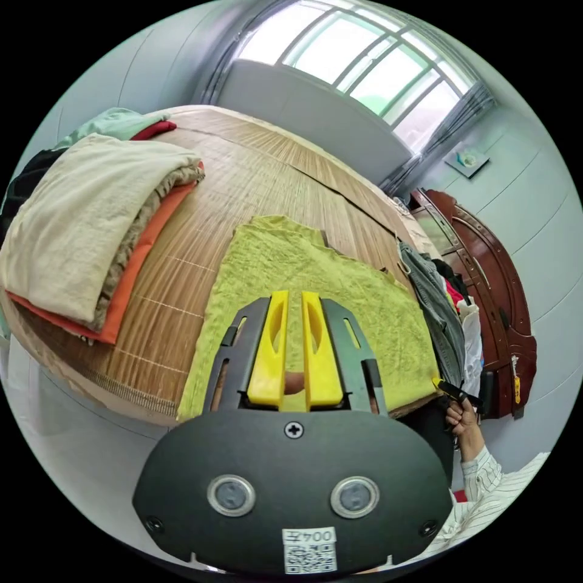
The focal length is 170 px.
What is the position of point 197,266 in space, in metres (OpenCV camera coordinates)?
(-0.154, -0.048, 0.247)

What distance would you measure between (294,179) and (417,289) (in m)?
0.71

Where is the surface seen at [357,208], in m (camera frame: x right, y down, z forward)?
(0.328, -0.451, 0.775)

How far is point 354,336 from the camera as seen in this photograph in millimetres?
87

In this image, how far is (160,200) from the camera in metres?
0.19

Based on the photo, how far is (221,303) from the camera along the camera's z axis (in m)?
0.24

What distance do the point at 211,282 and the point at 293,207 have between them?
0.35m

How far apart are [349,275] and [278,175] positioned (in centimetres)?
45.8

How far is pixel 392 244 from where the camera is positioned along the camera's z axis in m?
0.79

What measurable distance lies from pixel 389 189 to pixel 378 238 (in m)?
2.14

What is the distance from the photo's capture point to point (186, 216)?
0.28 m

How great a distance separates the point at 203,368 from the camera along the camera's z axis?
0.593 feet

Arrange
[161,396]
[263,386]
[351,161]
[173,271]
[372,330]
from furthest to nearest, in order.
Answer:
1. [351,161]
2. [372,330]
3. [173,271]
4. [161,396]
5. [263,386]

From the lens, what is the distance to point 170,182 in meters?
0.20

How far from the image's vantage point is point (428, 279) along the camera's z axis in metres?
0.64

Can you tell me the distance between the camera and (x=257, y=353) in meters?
0.08

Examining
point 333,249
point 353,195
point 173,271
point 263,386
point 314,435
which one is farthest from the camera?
point 353,195

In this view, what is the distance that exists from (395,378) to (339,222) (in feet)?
1.72

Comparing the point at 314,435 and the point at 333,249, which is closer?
the point at 314,435

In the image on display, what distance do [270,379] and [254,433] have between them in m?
0.03

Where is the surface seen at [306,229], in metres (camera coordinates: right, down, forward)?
(0.032, -0.173, 0.422)

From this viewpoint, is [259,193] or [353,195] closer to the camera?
[259,193]

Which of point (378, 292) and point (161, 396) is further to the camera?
point (378, 292)
